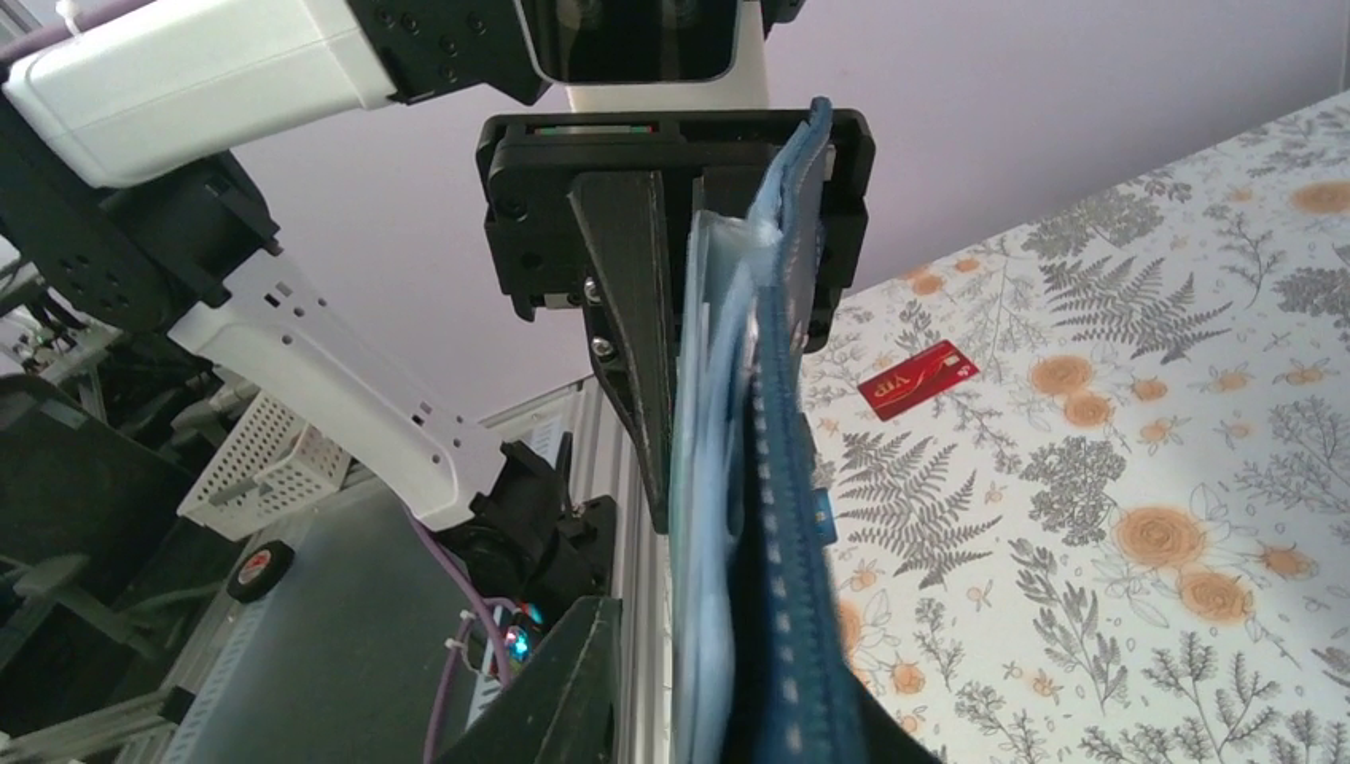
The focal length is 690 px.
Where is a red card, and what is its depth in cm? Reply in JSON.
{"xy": [925, 374], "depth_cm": 55.9}
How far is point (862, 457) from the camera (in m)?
0.527
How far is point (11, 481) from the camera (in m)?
1.656
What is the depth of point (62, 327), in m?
3.107
